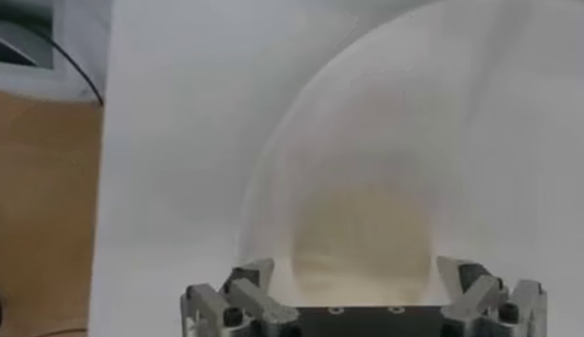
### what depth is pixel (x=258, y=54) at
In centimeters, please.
24.9 centimeters

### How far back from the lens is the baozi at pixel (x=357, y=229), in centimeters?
24.6 centimeters

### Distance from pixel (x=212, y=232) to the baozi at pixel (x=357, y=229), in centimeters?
8.7 centimeters

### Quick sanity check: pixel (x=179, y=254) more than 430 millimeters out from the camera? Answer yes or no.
no

